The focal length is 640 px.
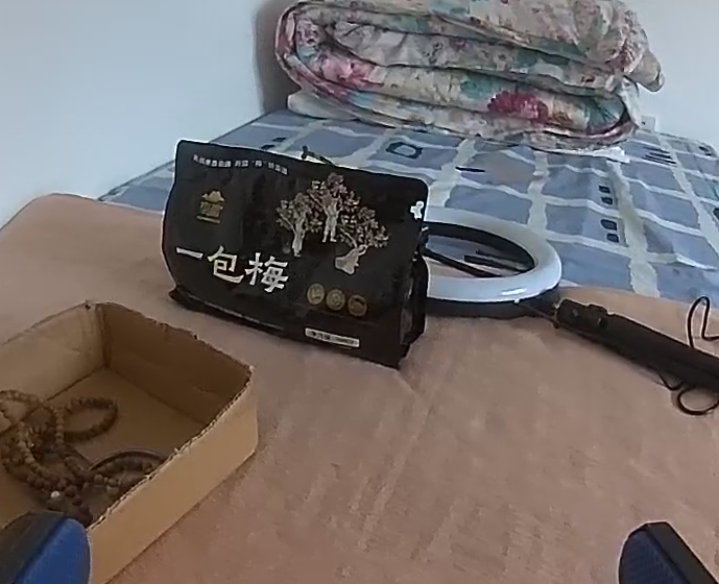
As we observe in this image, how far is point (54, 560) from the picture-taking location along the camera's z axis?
9.0cm

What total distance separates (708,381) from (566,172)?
2.110 feet

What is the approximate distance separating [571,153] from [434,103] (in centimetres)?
28.1

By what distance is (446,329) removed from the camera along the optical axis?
574mm

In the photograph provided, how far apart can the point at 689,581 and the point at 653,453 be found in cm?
39.5

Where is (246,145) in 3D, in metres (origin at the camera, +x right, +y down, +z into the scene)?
(-0.201, -0.264, 1.123)

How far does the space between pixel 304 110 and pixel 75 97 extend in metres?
0.576

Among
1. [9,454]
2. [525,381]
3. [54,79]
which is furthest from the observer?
[54,79]

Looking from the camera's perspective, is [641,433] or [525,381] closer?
[641,433]

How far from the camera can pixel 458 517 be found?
37.7cm

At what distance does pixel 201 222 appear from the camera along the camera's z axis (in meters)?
0.551

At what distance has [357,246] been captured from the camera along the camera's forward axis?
506 millimetres

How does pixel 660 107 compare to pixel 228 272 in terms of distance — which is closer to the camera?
pixel 228 272

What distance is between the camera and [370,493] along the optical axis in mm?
392

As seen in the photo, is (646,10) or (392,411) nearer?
(392,411)

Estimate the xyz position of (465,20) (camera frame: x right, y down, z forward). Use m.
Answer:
(0.196, -0.501, 1.097)

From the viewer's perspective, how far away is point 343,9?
115.3 centimetres

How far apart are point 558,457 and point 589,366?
0.131 m

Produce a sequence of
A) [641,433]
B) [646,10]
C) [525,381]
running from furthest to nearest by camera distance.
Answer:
1. [646,10]
2. [525,381]
3. [641,433]

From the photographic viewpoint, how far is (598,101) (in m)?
1.134

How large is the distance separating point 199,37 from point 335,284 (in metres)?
0.732

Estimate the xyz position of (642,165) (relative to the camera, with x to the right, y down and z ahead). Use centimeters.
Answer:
(56.8, -26.0, 119.0)

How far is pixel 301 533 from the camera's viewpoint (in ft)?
1.179
